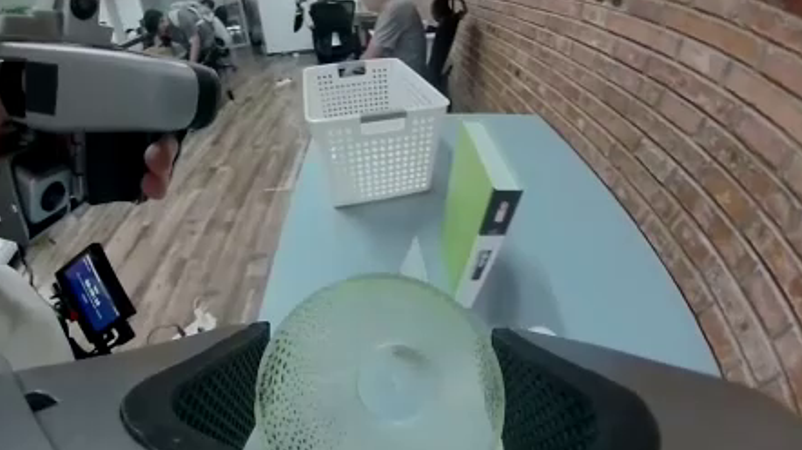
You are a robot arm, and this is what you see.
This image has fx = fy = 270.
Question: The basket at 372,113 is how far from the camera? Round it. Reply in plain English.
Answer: The basket at 372,113 lies at roughly 44 cm from the camera.

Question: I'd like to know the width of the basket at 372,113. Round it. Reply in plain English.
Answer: The width of the basket at 372,113 is 22 cm.

